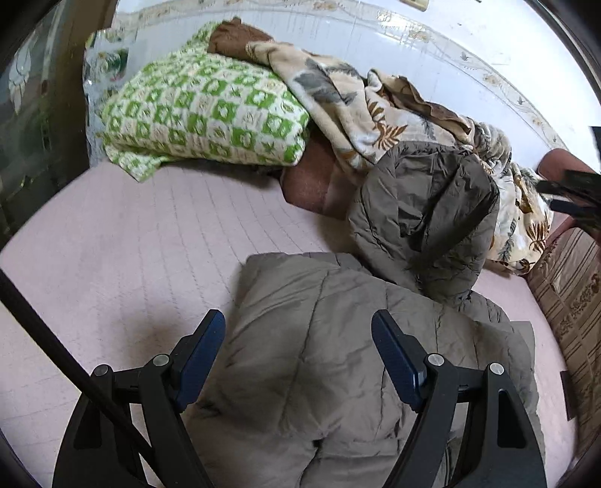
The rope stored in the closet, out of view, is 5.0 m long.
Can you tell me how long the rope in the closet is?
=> The rope in the closet is 5.0 m long.
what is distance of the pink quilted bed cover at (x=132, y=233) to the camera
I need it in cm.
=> 29.0
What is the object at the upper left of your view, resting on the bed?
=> A green-and-white patterned pillow
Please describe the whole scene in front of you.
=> A grey-brown hooded jacket lies spread on a pale pink quilted bed, with two black gripper jaws with blue pads reaching in from the bottom. Behind it are a green-and-white patterned pillow and a bunched-up blanket with a leafy print. The wide-angle view makes the edges of the scene look curved.
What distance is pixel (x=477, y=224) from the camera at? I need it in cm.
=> 30.3
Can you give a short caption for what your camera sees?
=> Hooded jacket laid out on a bed
